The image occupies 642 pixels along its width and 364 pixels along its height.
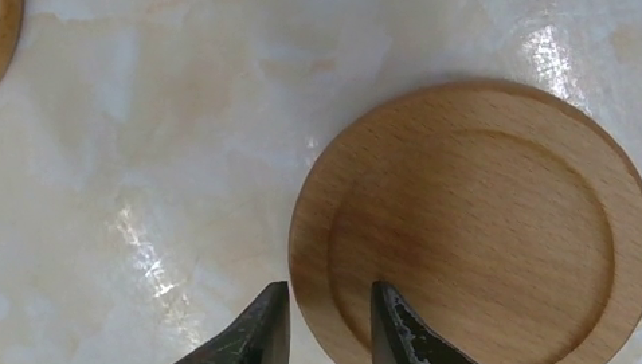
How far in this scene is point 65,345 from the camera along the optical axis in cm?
18.1

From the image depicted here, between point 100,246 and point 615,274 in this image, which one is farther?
point 100,246

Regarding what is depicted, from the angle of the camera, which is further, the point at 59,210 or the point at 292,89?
the point at 59,210

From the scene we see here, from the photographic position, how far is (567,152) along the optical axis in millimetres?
132

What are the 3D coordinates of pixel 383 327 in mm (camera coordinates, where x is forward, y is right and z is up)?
(109, 12, -28)

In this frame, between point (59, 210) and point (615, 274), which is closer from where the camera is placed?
point (615, 274)

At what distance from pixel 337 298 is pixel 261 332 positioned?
51 millimetres

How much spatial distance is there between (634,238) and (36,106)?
0.157 m

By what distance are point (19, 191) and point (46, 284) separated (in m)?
0.029

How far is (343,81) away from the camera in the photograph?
0.468 ft

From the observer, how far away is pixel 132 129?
15.7 cm

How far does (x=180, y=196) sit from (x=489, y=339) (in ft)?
0.298

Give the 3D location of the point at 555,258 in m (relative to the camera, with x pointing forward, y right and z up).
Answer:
(0.140, 0.058, -0.019)

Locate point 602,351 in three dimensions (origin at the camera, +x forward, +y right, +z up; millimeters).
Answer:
(143, 72, -43)

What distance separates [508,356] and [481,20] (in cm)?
8.5

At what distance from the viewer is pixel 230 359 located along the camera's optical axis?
0.092m

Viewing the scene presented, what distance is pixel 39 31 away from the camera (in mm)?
154

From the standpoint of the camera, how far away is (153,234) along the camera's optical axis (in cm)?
16.4

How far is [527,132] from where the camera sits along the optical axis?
133 mm

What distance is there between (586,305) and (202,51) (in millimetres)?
115

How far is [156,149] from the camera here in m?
0.157
